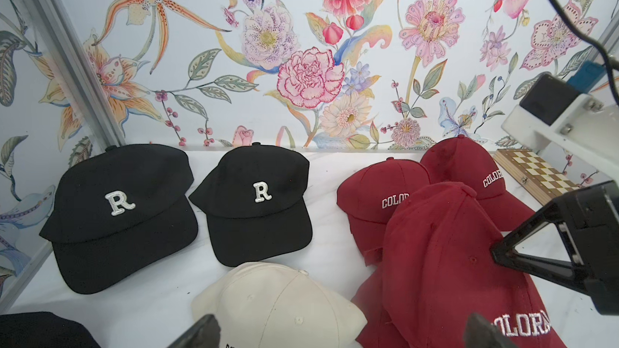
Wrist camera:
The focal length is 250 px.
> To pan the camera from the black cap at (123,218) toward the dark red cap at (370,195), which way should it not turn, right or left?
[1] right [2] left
2
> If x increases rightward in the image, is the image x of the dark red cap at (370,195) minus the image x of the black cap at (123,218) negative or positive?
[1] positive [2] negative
1
